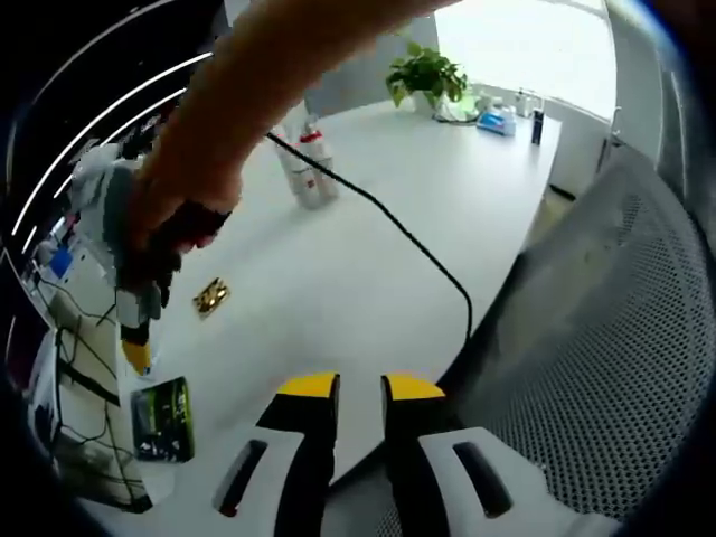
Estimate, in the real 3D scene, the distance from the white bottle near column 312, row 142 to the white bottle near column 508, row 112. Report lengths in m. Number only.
0.793
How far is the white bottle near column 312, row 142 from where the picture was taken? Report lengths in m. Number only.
0.379
